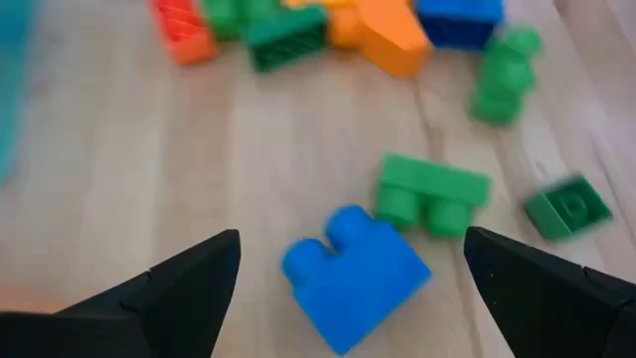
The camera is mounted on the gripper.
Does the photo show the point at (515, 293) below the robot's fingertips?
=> Yes
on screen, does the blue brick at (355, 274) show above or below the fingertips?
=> Below
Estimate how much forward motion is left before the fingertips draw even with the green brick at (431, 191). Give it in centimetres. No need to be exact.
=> 7 centimetres
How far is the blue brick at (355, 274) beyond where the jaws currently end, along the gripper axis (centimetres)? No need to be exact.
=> 4 centimetres
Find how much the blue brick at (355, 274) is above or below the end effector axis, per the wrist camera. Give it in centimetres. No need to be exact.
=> 5 centimetres down
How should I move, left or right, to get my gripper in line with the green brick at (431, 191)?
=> Right
